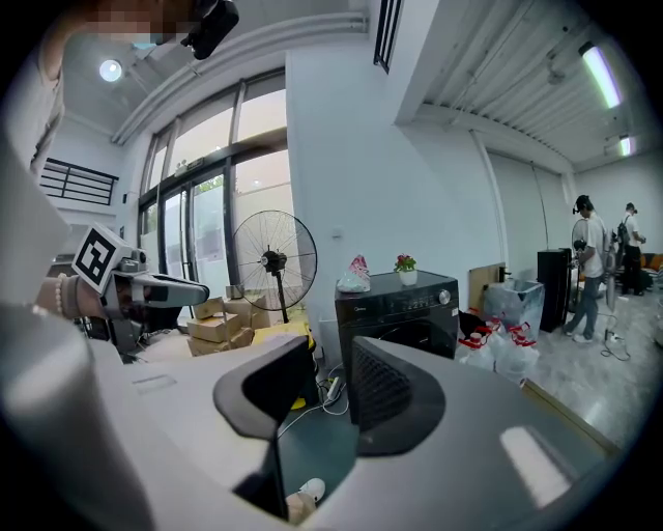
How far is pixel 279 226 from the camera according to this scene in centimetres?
119.5

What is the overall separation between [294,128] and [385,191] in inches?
46.17

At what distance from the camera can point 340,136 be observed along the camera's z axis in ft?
4.304

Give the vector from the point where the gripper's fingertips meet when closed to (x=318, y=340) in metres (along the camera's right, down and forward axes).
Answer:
(-0.100, 0.684, 1.249)

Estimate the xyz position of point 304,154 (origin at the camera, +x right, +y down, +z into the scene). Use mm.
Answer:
(-257, -1061, 1359)

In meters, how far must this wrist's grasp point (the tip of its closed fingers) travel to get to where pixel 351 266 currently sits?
0.673

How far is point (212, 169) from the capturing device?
1725 mm

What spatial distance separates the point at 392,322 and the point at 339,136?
1666 millimetres

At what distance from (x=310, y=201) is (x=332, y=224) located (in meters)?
0.299

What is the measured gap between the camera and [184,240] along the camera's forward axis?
1.802m

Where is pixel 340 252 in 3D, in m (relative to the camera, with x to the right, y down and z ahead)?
(0.092, -0.079, 1.397)

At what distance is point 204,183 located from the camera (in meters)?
1.783

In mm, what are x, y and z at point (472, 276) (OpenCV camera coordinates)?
(1469, 155, 1274)

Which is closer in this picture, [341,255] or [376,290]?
[376,290]

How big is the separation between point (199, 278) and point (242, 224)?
1.490m

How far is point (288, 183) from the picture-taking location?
1.718m

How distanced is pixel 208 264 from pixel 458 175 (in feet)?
10.607

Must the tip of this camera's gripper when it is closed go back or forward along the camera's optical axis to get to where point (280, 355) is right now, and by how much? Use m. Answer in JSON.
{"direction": "back", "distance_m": 0.034}

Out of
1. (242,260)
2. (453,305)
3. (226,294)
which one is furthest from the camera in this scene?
(226,294)

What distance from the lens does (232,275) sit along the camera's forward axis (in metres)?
1.781

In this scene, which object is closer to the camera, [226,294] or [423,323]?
[423,323]

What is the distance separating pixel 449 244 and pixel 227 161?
279.6cm

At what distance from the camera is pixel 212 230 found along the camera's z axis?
1816mm

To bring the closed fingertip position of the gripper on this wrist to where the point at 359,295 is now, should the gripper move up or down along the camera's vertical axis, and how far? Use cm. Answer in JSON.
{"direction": "down", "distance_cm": 9.7}

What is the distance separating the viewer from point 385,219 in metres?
1.337

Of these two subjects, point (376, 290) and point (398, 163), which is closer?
point (376, 290)

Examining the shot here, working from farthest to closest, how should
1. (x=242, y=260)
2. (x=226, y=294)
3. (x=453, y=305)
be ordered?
(x=226, y=294)
(x=242, y=260)
(x=453, y=305)
